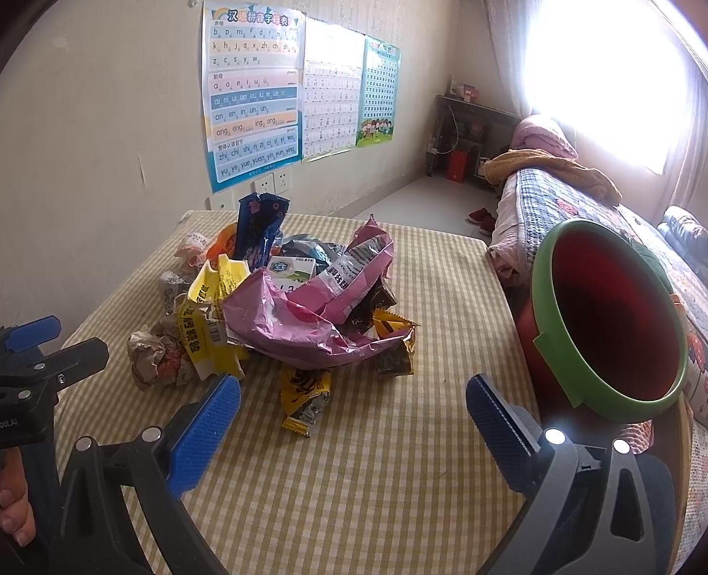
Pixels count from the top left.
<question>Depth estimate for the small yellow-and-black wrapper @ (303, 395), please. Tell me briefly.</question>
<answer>The depth of the small yellow-and-black wrapper @ (303, 395) is 0.182 m.</answer>
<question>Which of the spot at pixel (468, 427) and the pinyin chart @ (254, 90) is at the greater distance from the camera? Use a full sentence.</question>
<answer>Of the spot at pixel (468, 427) and the pinyin chart @ (254, 90), the one farther from the camera is the pinyin chart @ (254, 90).</answer>
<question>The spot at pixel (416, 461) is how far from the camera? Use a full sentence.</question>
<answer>The range from the camera to the spot at pixel (416, 461) is 0.179 m.</answer>
